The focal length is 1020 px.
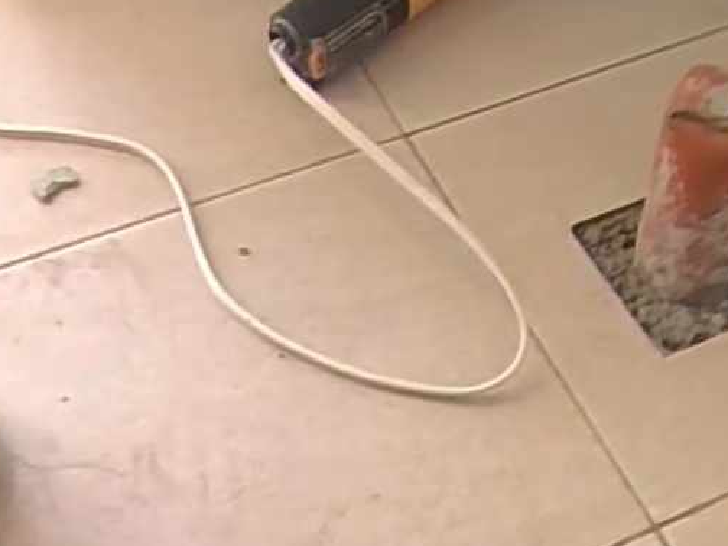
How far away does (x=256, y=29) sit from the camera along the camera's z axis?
0.704 meters

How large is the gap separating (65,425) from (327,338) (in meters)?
0.147

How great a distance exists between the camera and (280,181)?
644 mm

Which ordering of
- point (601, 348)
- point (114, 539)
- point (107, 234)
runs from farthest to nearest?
point (107, 234), point (601, 348), point (114, 539)

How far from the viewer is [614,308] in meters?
0.578

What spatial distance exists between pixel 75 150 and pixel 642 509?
408 millimetres

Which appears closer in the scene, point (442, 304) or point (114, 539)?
point (114, 539)

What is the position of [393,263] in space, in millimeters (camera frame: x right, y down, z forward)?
(17, -5, 596)

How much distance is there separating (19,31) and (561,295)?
43.1 centimetres

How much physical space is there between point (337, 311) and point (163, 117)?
0.202 m

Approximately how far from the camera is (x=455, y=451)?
526 millimetres

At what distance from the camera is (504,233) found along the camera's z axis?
0.610m

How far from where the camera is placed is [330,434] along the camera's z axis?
537 millimetres

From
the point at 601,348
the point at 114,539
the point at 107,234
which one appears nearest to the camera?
the point at 114,539

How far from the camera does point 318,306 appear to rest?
582 millimetres

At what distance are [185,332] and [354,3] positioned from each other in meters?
0.245

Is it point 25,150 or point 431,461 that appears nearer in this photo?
point 431,461

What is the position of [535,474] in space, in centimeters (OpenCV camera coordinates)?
(8.6, 10.2, 51.6)

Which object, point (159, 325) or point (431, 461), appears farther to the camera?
point (159, 325)

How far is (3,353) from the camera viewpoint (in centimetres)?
57.7

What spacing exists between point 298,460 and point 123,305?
5.92 inches

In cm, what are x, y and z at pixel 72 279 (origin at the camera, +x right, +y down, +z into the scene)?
(-17.2, 0.4, 60.8)

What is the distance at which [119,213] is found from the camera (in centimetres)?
63.2
